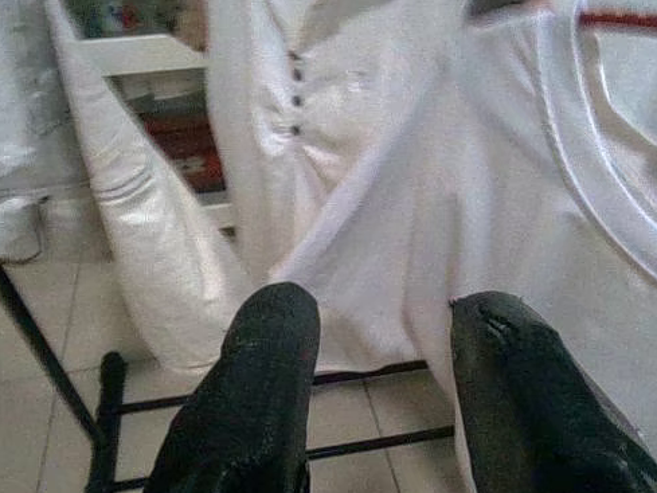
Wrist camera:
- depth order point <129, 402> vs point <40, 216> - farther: point <129, 402>
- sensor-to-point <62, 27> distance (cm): 34.2
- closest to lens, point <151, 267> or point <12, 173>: point <12, 173>
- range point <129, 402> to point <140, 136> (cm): 63.4
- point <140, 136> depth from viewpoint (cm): 38.0
